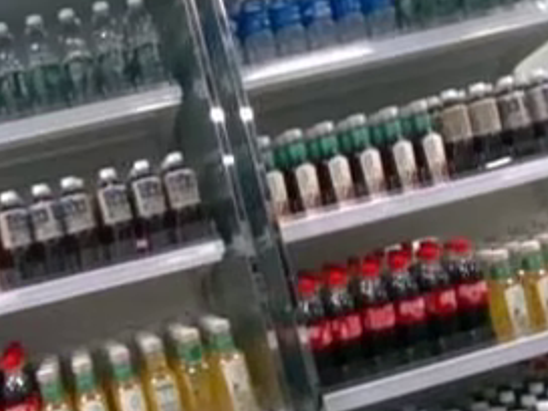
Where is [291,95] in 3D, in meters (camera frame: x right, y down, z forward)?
(0.030, -0.254, 1.634)

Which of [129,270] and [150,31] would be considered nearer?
[129,270]

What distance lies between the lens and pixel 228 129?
4.337 feet

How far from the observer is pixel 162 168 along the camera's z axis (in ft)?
4.496

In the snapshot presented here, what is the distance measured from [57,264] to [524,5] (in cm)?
119.8

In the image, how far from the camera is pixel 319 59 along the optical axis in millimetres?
1525

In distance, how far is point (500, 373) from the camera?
1.700 meters

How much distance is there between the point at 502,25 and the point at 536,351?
0.719 m

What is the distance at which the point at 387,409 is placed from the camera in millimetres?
1608

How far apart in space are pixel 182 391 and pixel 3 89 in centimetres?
72.0

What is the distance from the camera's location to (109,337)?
1515 millimetres

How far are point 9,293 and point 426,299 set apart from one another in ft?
2.812

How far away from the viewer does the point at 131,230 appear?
1.337 m

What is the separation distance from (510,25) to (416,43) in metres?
0.232

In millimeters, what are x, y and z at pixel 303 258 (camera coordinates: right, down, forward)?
(65, 133, 1683)

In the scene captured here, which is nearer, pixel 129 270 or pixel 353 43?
pixel 129 270

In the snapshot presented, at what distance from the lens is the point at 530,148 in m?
1.638

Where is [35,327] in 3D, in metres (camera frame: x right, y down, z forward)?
(-0.558, 0.282, 1.472)

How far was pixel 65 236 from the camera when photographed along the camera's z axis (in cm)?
128.7

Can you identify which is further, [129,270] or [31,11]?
[31,11]

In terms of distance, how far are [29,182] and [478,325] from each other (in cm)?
105.0
